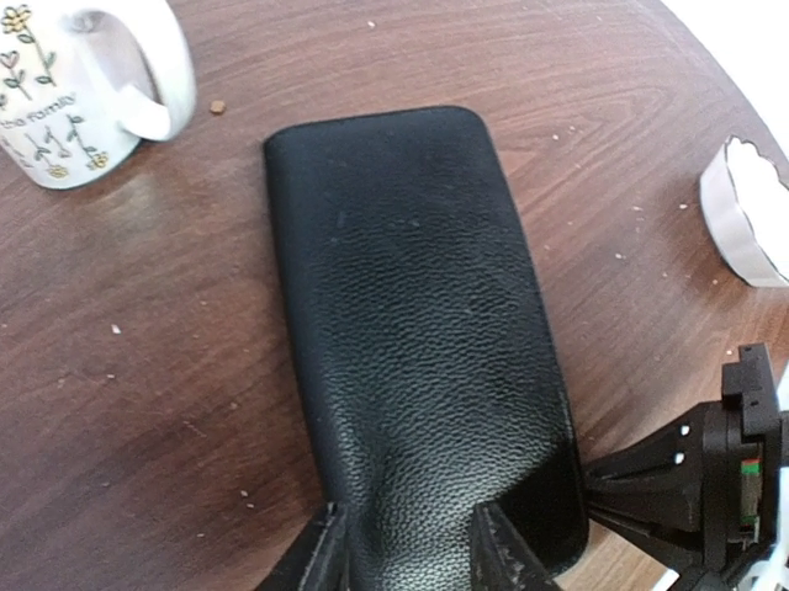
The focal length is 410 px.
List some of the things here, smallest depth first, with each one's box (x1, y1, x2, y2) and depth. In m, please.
black leather case: [265, 107, 587, 591]; 0.149 m
white bowl: [700, 137, 789, 287]; 0.237 m

